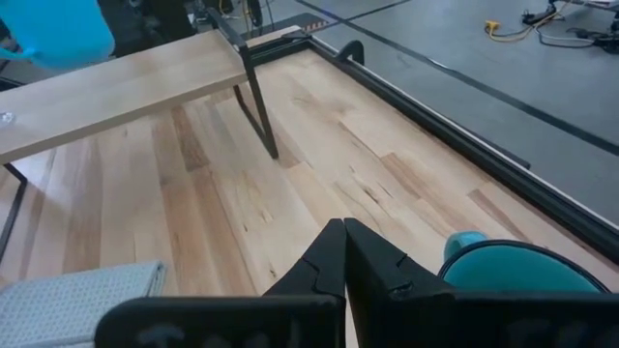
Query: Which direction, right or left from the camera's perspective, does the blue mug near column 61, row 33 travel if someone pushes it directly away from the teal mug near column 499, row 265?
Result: left
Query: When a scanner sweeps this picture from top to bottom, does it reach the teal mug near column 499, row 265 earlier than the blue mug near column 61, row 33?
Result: no
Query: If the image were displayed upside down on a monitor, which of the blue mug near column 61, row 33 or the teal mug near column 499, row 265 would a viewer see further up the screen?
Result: the teal mug
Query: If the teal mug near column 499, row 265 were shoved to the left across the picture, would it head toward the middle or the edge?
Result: the middle
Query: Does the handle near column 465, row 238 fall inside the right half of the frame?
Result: yes
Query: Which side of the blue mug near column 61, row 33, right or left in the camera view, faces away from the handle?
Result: left
